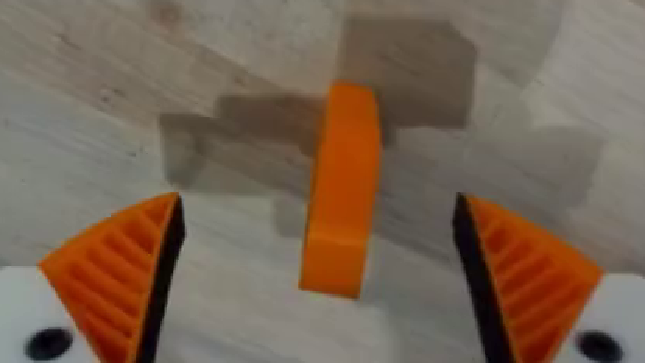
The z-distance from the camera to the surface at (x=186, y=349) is 30.7 cm.
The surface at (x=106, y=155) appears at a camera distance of 25.7 cm.
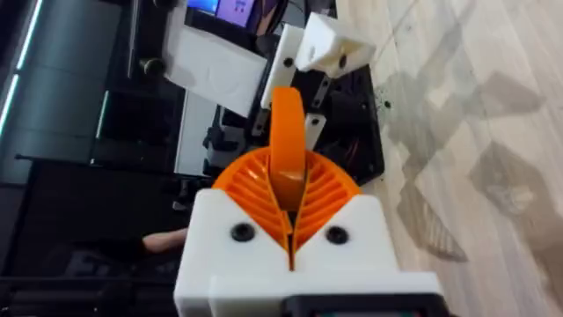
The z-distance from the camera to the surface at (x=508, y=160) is 26.8 cm.
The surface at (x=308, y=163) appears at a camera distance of 18.0 cm.
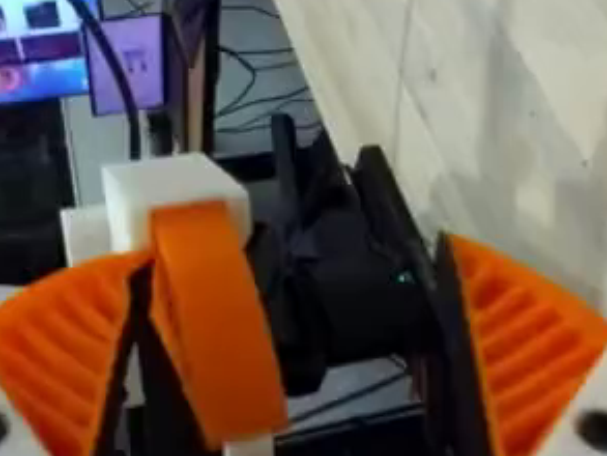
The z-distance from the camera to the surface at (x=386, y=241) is 45.1 cm.
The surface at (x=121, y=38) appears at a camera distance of 224.8 cm.
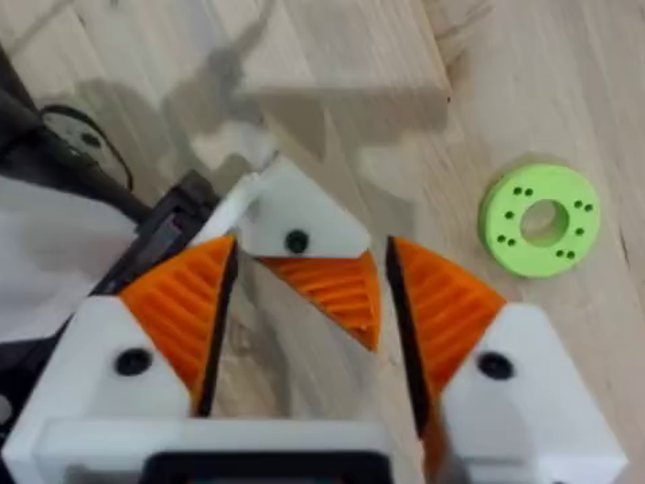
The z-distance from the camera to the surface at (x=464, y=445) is 10.6 cm.
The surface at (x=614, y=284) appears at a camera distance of 41.9 cm.
